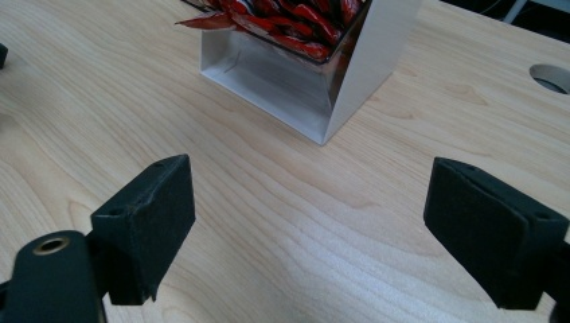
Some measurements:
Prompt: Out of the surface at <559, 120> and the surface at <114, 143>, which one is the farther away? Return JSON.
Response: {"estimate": "surface at <559, 120>"}

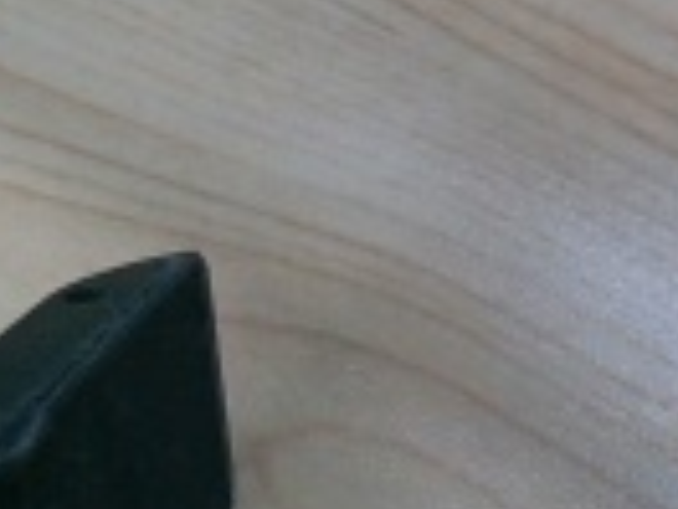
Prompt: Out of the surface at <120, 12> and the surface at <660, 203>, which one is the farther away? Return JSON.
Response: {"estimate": "surface at <120, 12>"}

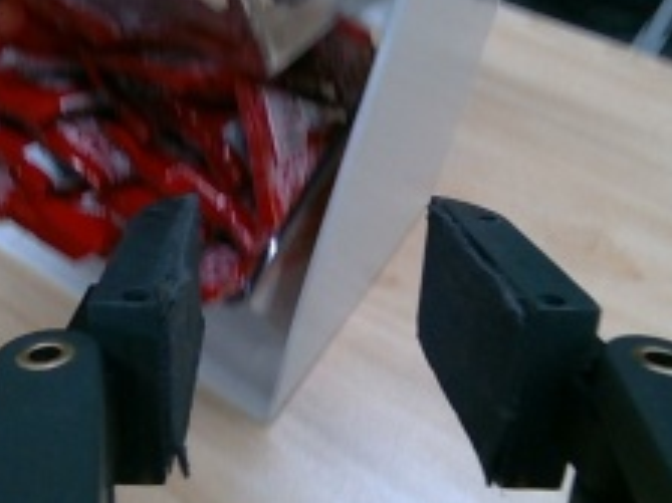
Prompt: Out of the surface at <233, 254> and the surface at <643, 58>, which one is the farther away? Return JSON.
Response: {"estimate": "surface at <643, 58>"}

